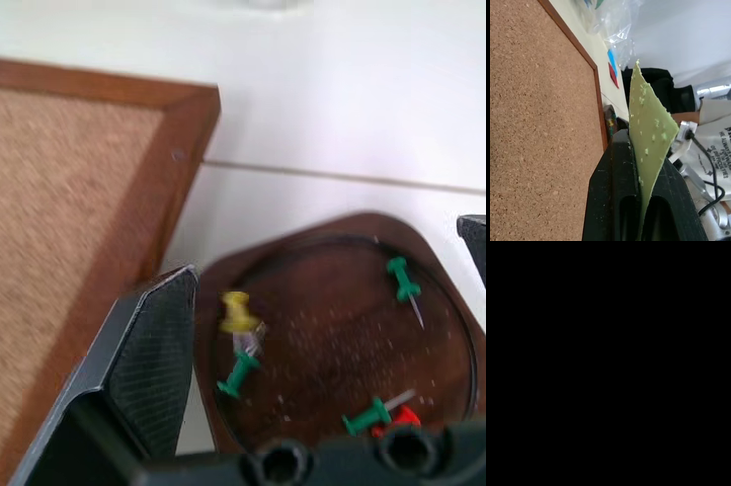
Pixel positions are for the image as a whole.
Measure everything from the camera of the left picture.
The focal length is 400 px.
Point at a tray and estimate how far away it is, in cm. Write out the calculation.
Position in the image: (483, 375)
Edges: (324, 223), (362, 410)
Apparent span = sqrt((362 - 324)^2 + (410 - 223)^2) = 191 px
Real span: about 7.7 cm
Distance = focal length * real span / apparent span = 400 * 7.7 / 191 = 16.1 cm
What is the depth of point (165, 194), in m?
0.155
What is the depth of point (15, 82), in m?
0.177
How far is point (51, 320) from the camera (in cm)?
12.8
